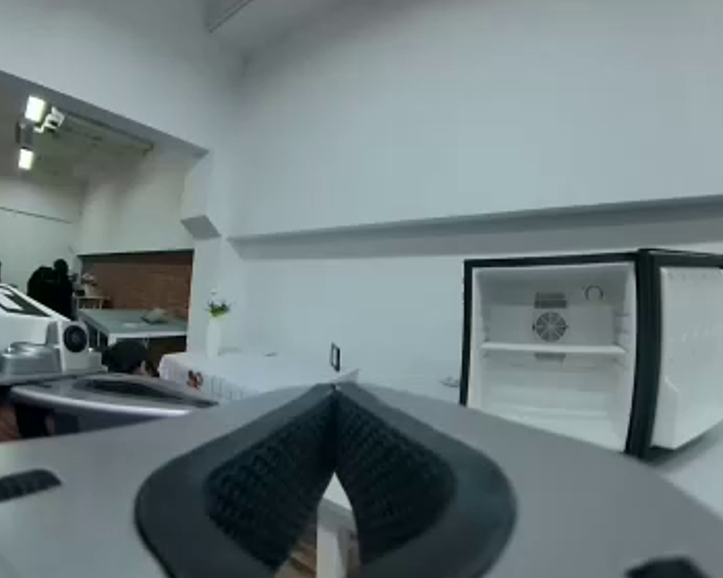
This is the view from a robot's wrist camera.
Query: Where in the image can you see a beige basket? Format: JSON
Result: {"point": null}
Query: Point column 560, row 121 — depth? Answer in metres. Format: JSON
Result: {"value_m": 1.07}
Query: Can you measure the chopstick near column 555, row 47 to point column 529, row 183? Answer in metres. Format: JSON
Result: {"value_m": null}
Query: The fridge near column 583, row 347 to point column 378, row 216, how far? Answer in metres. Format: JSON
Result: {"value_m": 1.07}
